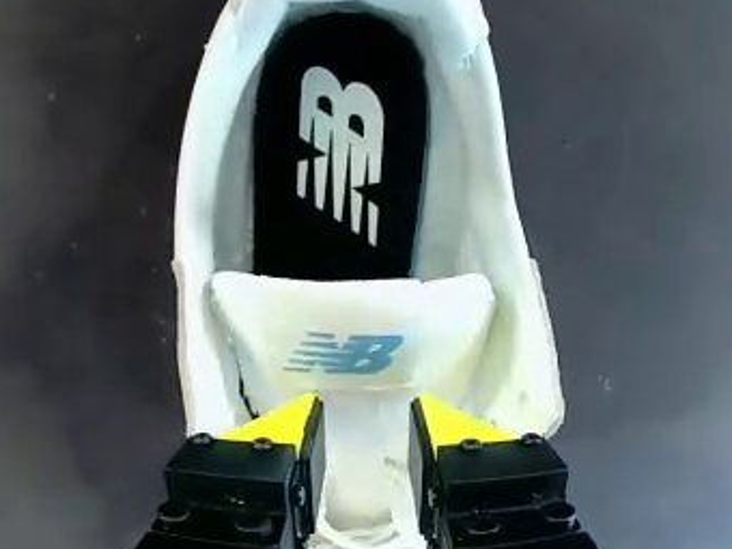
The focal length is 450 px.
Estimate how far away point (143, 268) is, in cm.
19.1
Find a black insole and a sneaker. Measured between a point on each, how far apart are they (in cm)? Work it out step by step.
Black insole: at (341, 125), depth ≈ 14.7 cm
Sneaker: at (298, 108), depth ≈ 14.6 cm
Gap across the image ≈ 1.6 cm
Depth gap = 14.7 - 14.6 = 0.1 cm
Distance = √(gap across the image² + depth gap²) = √(1.6² + 0.1²) = 1.6 cm
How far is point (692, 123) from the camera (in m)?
0.21
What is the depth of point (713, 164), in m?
0.21
